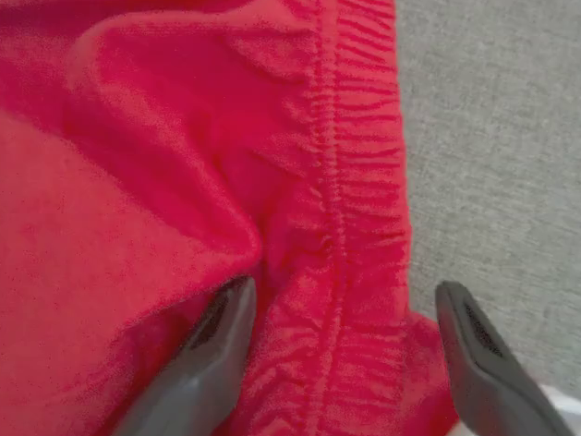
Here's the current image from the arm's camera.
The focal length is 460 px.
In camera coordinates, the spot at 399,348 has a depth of 9.4 cm.
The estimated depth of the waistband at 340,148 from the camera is 9.4 cm.
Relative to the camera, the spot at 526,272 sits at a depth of 11.1 cm.
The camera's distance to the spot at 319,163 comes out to 9.4 cm.
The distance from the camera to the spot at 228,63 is 9.8 cm.
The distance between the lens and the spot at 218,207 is 9.9 cm.
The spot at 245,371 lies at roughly 9.5 cm from the camera.
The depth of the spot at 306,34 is 9.4 cm.
